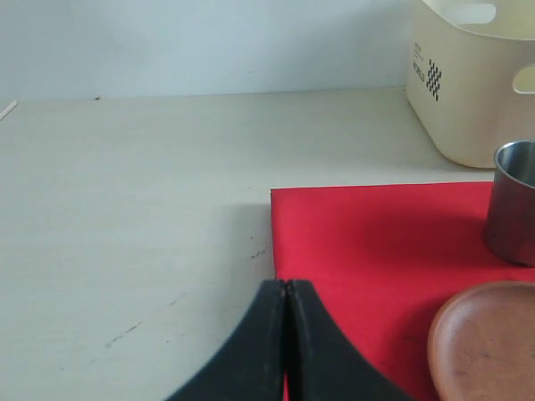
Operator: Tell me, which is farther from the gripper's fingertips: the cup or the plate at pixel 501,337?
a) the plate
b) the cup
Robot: b)
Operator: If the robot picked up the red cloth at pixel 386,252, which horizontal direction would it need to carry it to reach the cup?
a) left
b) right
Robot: b)
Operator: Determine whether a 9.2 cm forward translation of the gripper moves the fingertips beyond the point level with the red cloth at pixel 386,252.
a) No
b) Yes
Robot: a)
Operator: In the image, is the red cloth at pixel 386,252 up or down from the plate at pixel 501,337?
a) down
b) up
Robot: b)
